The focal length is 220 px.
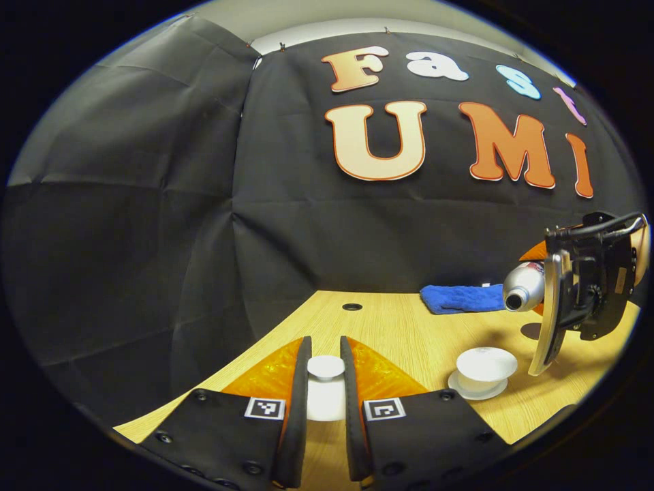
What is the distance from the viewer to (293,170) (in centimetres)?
67.8

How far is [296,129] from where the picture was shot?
0.66 meters

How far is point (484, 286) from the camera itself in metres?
0.60

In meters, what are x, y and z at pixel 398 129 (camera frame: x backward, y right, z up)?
(-0.573, 0.229, 0.414)

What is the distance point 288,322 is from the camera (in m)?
0.49

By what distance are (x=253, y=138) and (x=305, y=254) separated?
20.02 inches

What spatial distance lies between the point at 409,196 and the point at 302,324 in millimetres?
509

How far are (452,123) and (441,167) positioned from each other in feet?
0.62

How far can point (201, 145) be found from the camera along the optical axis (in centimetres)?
48.7

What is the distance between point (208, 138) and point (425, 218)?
0.72 metres

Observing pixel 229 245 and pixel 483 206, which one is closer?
pixel 483 206

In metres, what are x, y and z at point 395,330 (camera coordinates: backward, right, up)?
(-0.438, 0.155, -0.214)

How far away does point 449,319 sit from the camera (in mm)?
454

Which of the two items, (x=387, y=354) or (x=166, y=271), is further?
(x=166, y=271)

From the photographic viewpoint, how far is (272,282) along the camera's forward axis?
0.74 metres

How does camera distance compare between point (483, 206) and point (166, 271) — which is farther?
point (483, 206)

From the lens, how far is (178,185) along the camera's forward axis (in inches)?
17.04
